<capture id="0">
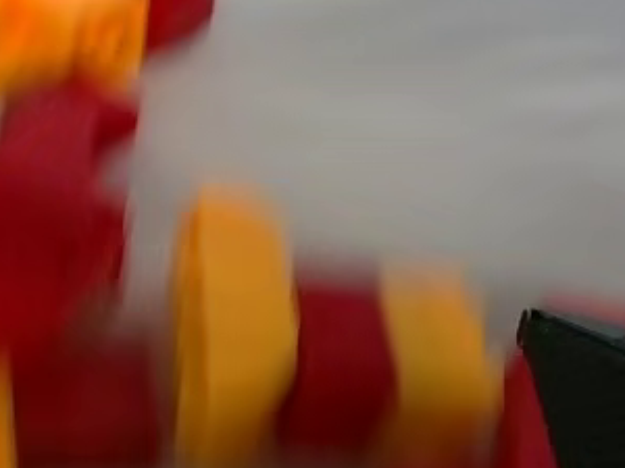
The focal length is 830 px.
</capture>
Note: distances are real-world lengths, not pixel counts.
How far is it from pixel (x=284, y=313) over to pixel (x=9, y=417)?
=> The vector from pixel (x=284, y=313) to pixel (x=9, y=417) has a length of 5.7 centimeters.
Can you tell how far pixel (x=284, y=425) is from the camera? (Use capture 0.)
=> Relative to the camera, pixel (x=284, y=425) sits at a depth of 16.4 centimeters.
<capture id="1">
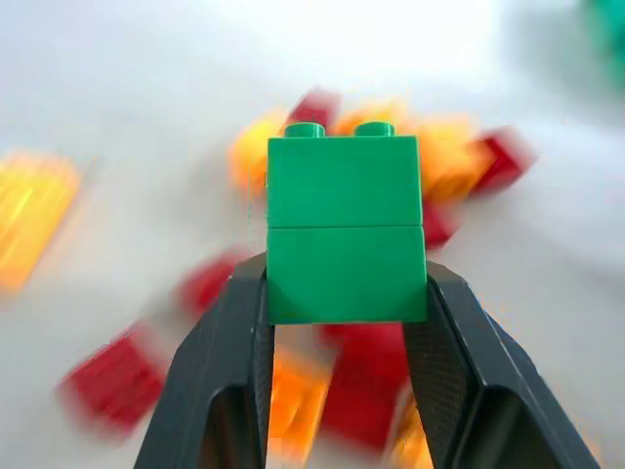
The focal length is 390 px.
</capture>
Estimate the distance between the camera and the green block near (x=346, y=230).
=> Measured from the camera, the green block near (x=346, y=230) is 8.1 centimeters away.
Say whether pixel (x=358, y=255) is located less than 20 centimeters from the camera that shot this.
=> yes
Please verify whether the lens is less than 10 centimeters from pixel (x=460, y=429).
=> yes
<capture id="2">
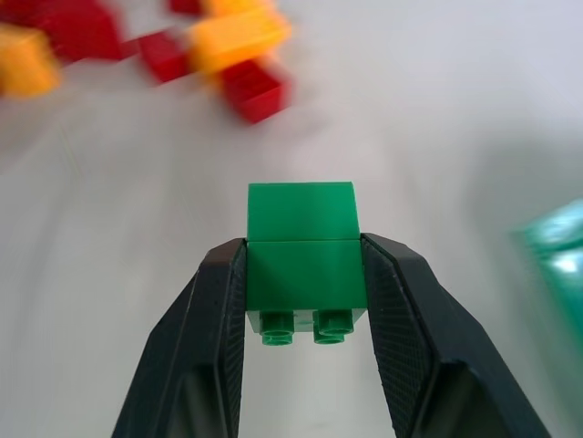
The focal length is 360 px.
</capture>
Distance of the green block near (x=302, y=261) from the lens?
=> By my estimate, the green block near (x=302, y=261) is 9.5 centimeters from the camera.
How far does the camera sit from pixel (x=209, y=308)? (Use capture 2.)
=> Pixel (x=209, y=308) is at a depth of 6.6 centimeters.
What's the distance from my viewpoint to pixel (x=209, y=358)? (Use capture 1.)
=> The range from the camera to pixel (x=209, y=358) is 6.1 centimeters.
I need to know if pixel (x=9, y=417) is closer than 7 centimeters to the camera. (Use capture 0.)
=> no
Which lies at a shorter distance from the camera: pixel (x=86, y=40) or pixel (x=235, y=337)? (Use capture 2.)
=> Weighing pixel (x=86, y=40) against pixel (x=235, y=337) for camera distance, the nearer is pixel (x=235, y=337).
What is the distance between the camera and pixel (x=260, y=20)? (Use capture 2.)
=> By my estimate, pixel (x=260, y=20) is 21.6 centimeters from the camera.
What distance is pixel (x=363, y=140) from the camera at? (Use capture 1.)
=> The depth of pixel (x=363, y=140) is 8.4 centimeters.
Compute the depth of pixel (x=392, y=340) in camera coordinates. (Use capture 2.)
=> The distance from the camera to pixel (x=392, y=340) is 7.3 centimeters.
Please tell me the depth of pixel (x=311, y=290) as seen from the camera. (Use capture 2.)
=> Along the camera's viewing axis, pixel (x=311, y=290) is 9.2 centimeters out.
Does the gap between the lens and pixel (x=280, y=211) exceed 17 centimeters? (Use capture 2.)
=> no
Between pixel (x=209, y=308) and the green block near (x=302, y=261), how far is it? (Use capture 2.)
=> Pixel (x=209, y=308) lies at a distance from the green block near (x=302, y=261) of about 3.5 centimeters.
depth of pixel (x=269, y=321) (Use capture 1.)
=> The distance between the lens and pixel (x=269, y=321) is 7.8 centimeters.
